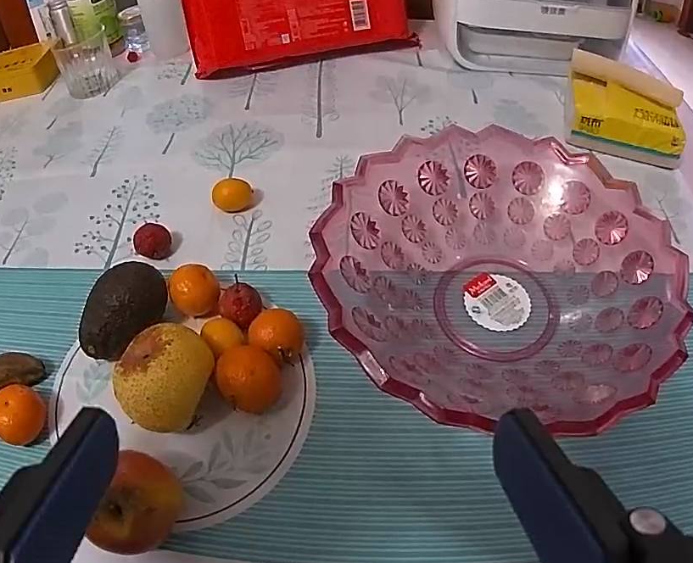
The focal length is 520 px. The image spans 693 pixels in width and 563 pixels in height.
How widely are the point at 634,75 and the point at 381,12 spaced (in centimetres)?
32.6

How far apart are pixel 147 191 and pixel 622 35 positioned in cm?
60.0

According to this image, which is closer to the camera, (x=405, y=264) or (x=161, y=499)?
(x=161, y=499)

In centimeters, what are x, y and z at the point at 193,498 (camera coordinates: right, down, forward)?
(-9.6, 14.1, 30.3)

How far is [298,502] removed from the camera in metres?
0.303

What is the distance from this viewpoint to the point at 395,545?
0.284 meters

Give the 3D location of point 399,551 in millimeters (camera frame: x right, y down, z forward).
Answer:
(35, 162, 281)

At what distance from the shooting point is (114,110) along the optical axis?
23.44 inches

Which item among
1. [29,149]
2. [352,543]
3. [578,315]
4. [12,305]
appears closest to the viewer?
[352,543]

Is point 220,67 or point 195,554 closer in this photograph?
point 195,554

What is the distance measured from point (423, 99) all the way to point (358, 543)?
0.474m

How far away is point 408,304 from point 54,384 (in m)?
0.280

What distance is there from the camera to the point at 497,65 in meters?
0.607

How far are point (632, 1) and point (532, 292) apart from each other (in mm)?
432

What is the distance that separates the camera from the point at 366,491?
12.06 inches

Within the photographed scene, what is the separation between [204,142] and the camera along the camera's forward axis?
53.5cm

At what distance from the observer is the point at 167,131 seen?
553 millimetres

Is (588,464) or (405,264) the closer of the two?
(588,464)

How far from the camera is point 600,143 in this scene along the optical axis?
1.632ft

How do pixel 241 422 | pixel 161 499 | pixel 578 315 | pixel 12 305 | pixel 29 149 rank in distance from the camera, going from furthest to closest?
pixel 29 149
pixel 12 305
pixel 578 315
pixel 241 422
pixel 161 499

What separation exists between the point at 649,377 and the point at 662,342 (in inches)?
1.48

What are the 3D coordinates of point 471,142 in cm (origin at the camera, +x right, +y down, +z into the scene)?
(10.7, -11.7, 42.1)

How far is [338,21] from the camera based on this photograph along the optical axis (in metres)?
0.596
